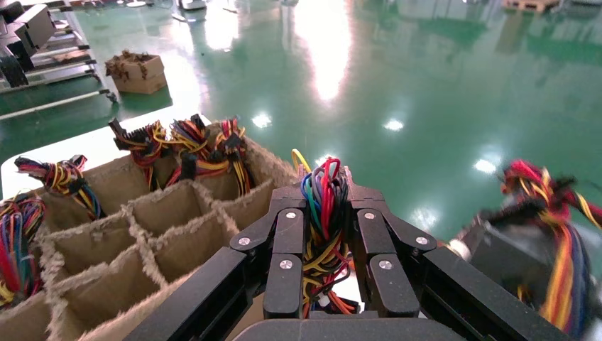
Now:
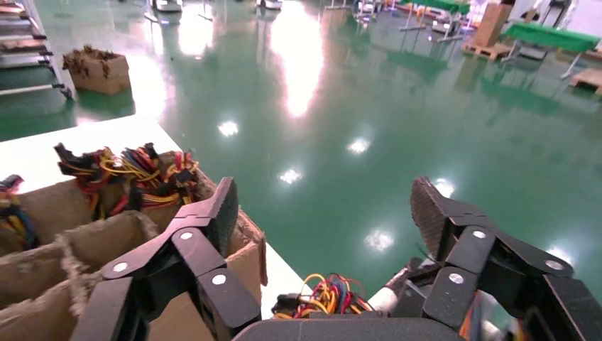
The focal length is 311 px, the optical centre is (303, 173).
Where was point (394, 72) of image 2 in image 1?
[427, 42]
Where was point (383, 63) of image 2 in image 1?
[415, 33]
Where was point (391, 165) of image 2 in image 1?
[433, 137]
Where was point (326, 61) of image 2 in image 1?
[354, 38]
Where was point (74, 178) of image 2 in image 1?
[130, 153]
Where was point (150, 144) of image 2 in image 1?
[196, 115]
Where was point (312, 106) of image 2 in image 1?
[344, 84]
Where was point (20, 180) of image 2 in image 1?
[84, 158]
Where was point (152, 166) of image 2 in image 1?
[200, 136]
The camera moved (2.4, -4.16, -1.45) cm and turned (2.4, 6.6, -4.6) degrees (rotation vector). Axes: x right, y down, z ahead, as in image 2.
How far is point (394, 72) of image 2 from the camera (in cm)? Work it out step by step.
Match in image 1: (427, 42)
Lens distortion: small
Corrected for the turn = (427, 42) rotated by (-2.4, -6.6, 4.6) degrees = (394, 70)
Shift in y = 70 - 72 = -2 px, too small to triangulate
Depth by eye ≈ 427.9 cm
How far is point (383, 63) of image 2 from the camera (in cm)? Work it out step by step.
Match in image 1: (415, 33)
Lens distortion: small
Corrected for the turn = (415, 33) rotated by (-2.4, -6.6, 4.6) degrees = (384, 60)
Shift in y = 60 - 63 = -3 px, too small to triangulate
Depth by eye ≈ 452.5 cm
